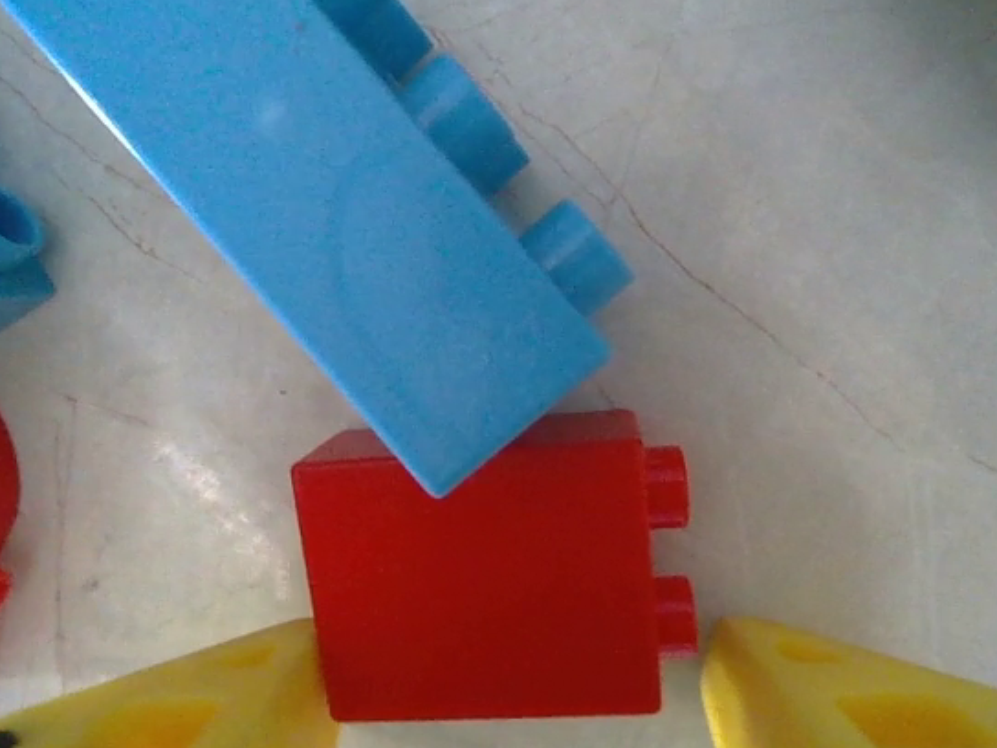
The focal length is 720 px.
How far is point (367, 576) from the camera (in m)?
0.079
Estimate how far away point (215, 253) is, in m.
0.091
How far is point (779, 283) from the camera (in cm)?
8.4
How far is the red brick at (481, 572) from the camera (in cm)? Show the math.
True size ~ 3.8 cm
Edge pixels: (308, 585), (650, 560)
Size in pixels = sqrt((650 - 308)**2 + (585 - 560)**2) = 343 px
Depth = focal length * true size / size in pixels = 720 * 3.8 / 343 = 8.0 cm
